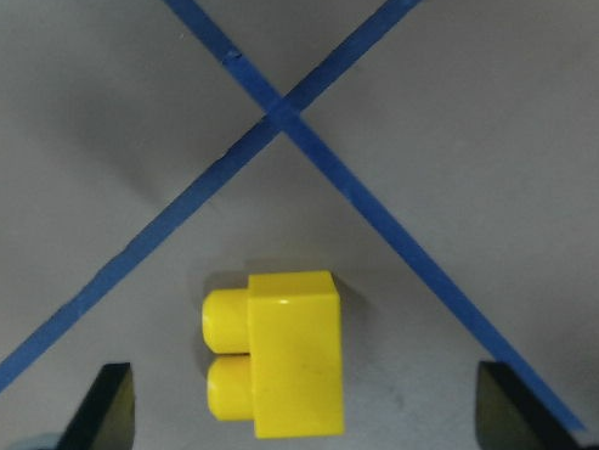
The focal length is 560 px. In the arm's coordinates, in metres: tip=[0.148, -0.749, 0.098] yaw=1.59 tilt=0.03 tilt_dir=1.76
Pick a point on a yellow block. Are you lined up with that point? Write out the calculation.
Yellow block: pixel (278, 380)
Going straight down, the gripper lands at: (291, 288)
Gap right in the picture ≈ -0.007 m
Gap up in the picture ≈ -0.037 m
Picture right, in the arm's axes = (cos(yaw), sin(yaw)) = (cos(1.59), sin(1.59)) = (-0.019, 1.000)
Picture up, in the arm's axes = (-sin(yaw), cos(yaw)) = (-1.000, -0.019)
Move = gap right × picture right + gap up × picture up = -0.007 × (-0.019, 1.000) + (-0.037) × (-1.000, -0.019) = (0.037, -0.006) m
New position = tip + move = (0.148, -0.749) + (0.037, -0.006) = (0.185, -0.755) m
Length of the move = √(0.037² + (-0.006)²) = 0.037 m
Lined up (within 0.02 m)? 0.037 ≥ 0.02, so no
